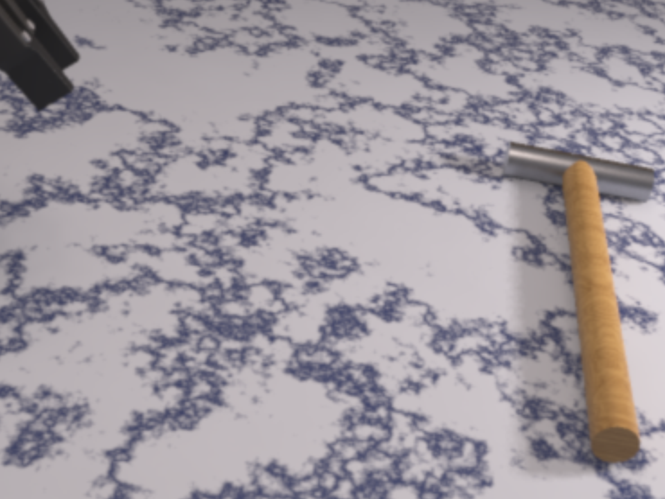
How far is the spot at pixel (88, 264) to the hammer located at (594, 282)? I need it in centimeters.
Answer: Approximately 30.1 cm
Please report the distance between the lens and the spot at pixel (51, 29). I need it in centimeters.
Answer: Approximately 50.3 cm
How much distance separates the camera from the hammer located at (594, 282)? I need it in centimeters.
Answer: Approximately 60.3 cm
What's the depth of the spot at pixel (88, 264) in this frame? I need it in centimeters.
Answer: Approximately 59.5 cm
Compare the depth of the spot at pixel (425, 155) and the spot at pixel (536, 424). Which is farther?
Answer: The spot at pixel (425, 155)
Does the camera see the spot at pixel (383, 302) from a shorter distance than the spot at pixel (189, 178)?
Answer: Yes
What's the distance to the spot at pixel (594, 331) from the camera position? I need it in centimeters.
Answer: Approximately 56.4 cm
